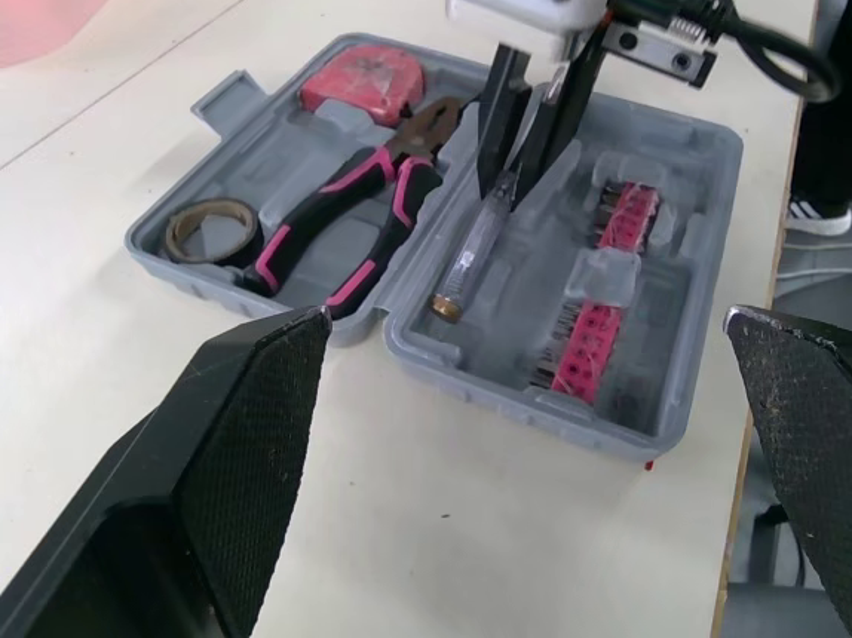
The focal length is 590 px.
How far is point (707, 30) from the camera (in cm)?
16.0
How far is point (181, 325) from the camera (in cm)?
24.1
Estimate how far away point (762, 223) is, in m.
0.297
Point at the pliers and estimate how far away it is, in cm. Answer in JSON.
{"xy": [404, 159], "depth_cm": 30.0}
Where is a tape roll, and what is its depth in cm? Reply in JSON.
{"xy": [186, 221], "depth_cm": 27.0}
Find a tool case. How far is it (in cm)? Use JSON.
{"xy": [278, 152], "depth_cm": 30.3}
